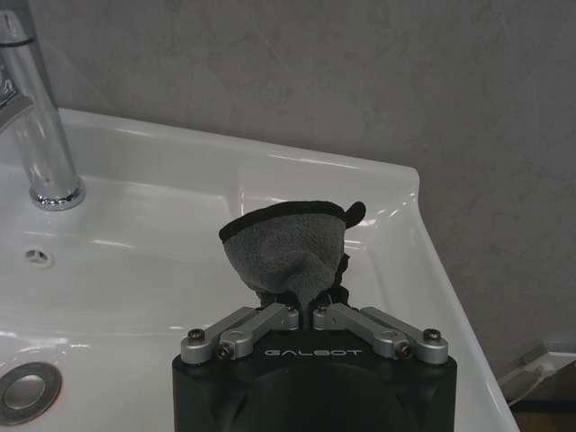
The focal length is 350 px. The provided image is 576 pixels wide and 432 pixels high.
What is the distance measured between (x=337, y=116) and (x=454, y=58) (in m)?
0.132

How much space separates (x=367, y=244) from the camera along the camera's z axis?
42.1 centimetres

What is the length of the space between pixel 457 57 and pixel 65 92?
0.407 metres

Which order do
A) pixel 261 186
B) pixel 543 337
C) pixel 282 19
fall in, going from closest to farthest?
pixel 282 19 < pixel 261 186 < pixel 543 337

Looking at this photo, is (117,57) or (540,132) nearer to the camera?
(117,57)

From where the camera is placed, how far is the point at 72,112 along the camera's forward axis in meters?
0.368

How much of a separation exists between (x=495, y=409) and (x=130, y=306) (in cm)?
34.3

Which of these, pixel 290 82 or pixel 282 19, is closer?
pixel 282 19

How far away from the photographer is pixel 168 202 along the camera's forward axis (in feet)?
1.322

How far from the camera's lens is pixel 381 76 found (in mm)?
371

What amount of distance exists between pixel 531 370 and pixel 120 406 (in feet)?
3.082

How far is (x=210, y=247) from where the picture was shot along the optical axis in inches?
14.67

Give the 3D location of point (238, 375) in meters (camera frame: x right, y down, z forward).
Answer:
(-0.014, 0.049, 0.110)

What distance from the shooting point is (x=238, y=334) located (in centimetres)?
12.9

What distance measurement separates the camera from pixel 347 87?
0.377 m

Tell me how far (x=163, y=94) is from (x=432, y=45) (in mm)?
280

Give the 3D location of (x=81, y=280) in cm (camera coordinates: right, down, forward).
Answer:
(-20.5, 6.3, 35.7)

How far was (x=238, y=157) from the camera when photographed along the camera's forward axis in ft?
1.298

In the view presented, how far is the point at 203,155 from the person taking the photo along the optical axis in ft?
1.283

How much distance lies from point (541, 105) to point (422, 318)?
0.292 meters

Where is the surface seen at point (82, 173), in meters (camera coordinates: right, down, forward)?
(-0.225, -0.051, 0.394)

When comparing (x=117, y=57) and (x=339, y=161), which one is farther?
(x=339, y=161)

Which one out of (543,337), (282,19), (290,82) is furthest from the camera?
(543,337)
